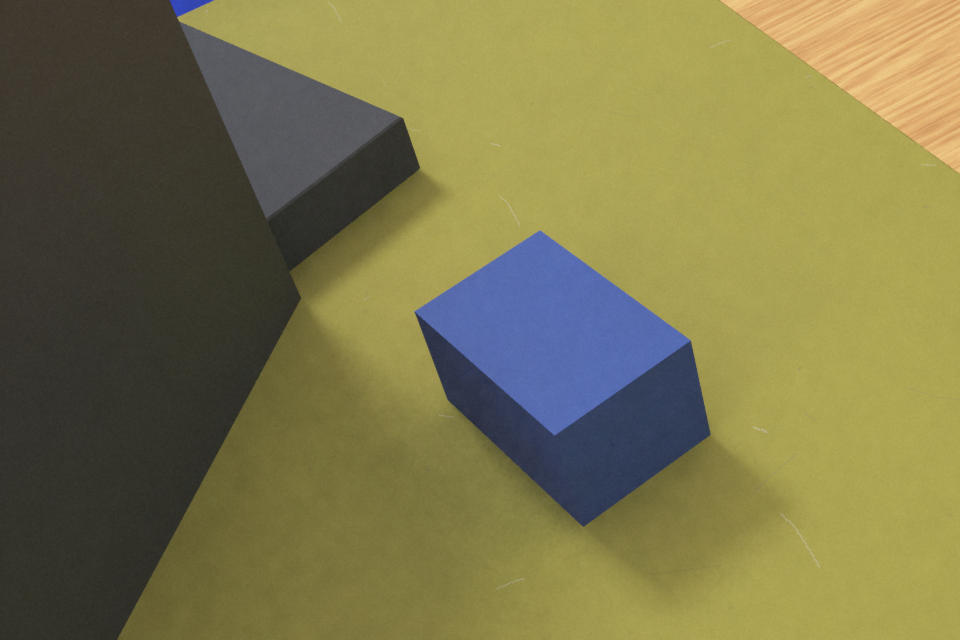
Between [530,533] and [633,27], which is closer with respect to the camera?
[530,533]

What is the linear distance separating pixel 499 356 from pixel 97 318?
0.115 meters

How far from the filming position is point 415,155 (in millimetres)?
571

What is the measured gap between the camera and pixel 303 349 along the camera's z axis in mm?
517

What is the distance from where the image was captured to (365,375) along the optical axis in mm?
500

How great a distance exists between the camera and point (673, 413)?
0.429 metres

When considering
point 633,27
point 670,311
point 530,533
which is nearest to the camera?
point 530,533

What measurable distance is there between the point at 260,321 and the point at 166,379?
5.8 centimetres

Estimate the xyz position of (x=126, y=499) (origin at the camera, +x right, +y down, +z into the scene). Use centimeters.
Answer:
(-10.4, 5.3, 44.5)

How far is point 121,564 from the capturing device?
1.455ft

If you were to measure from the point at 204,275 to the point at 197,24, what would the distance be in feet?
0.853

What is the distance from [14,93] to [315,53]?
27.6cm

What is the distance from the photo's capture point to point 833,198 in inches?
19.95

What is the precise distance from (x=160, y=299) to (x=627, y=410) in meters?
0.147

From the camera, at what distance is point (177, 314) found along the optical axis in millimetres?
466

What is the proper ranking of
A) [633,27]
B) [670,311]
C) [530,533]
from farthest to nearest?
[633,27], [670,311], [530,533]

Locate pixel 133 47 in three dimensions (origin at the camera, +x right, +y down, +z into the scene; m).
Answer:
(-0.101, -0.080, 0.439)

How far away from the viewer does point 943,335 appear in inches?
17.73

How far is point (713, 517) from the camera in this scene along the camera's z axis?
1.385 ft

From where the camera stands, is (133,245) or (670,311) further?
(670,311)

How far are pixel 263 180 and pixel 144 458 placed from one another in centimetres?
13.7

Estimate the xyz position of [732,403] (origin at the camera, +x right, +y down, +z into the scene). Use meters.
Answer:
(0.076, 0.025, 0.451)
